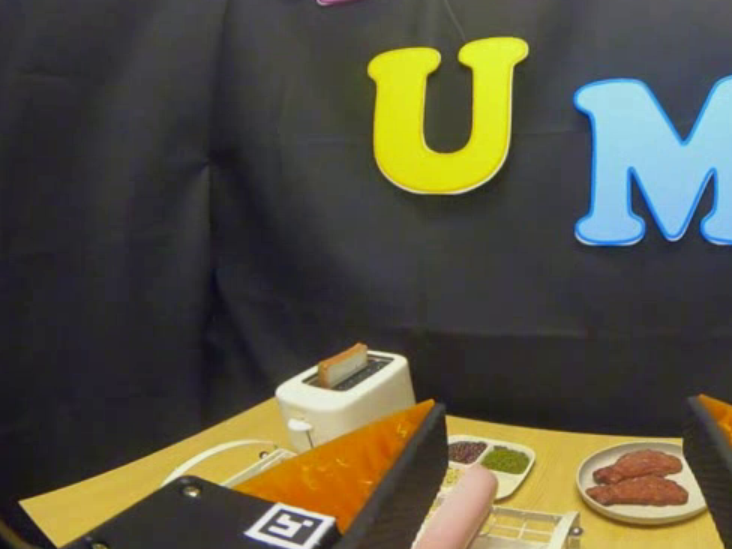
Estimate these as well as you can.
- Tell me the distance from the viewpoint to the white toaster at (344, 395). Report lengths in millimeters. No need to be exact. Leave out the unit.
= 633
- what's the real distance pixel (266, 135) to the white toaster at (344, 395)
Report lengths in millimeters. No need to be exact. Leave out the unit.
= 660
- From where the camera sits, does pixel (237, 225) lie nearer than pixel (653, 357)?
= No
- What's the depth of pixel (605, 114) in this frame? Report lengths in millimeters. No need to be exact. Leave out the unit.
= 657
